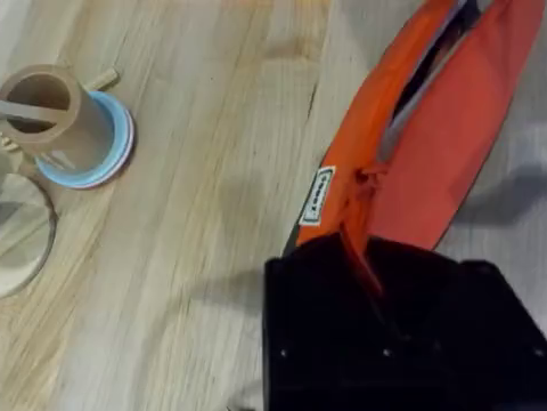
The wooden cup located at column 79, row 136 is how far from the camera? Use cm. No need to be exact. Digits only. 27
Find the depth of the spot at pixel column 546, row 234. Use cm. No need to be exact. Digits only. 27
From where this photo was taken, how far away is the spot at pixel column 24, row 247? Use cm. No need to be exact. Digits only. 31
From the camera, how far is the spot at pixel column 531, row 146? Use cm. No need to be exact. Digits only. 28
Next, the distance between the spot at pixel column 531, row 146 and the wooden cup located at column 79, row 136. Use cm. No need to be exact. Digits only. 30
